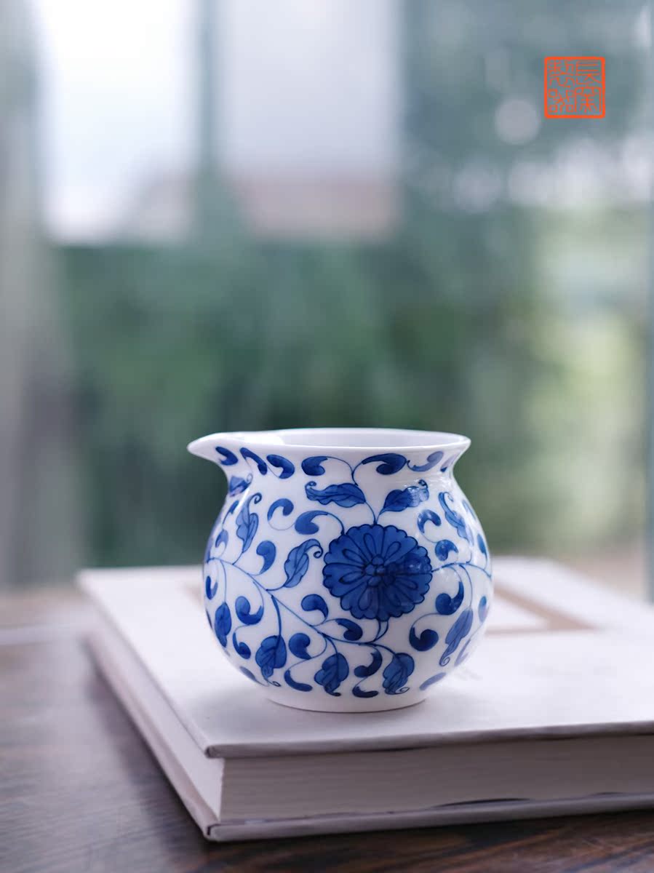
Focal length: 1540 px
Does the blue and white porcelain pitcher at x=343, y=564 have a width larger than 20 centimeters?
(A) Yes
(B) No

(B)

